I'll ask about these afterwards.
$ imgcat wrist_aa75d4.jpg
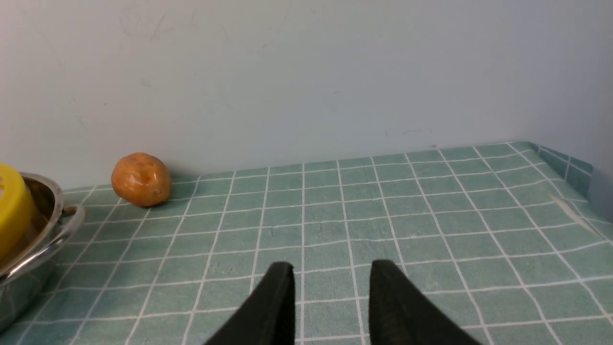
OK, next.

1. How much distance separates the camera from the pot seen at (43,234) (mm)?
around 379 millimetres
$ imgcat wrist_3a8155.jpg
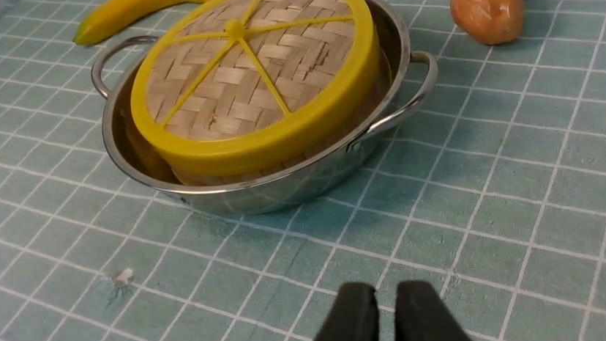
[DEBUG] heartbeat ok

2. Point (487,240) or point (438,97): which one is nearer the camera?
point (487,240)
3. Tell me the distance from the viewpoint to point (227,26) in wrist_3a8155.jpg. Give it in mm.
around 561 millimetres
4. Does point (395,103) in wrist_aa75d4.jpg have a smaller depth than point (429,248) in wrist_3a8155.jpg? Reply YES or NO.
NO
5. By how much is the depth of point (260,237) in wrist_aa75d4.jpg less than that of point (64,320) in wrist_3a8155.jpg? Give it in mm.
82 millimetres
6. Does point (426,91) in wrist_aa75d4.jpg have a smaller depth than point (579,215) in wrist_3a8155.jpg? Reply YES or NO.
NO
